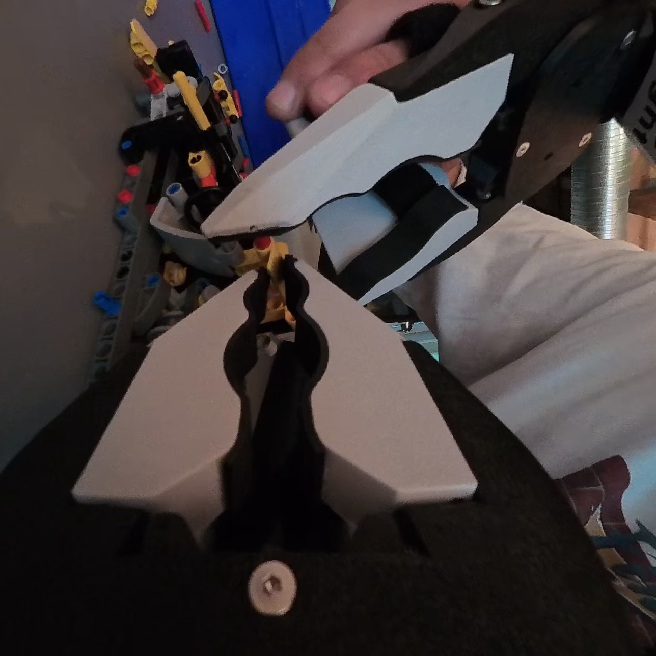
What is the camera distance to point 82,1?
0.149 meters

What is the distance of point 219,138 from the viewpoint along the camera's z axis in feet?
0.564

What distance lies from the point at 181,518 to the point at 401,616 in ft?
0.103

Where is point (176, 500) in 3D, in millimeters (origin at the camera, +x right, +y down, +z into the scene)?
(-24, 27, 64)

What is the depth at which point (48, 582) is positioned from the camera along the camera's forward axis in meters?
0.052

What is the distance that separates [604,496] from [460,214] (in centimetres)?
19.8

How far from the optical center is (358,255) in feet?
0.586

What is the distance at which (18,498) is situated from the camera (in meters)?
0.059

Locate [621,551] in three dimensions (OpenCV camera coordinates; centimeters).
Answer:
(15.1, 11.6, 24.7)

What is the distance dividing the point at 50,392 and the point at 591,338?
0.348 m

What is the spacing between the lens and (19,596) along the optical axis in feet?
0.164

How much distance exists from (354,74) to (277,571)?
12.9 cm

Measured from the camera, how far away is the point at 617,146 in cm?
326.0

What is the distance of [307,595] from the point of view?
5.2 centimetres

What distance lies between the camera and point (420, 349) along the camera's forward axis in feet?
0.321

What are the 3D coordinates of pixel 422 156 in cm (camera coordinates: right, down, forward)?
(2.8, -5.5, 13.1)
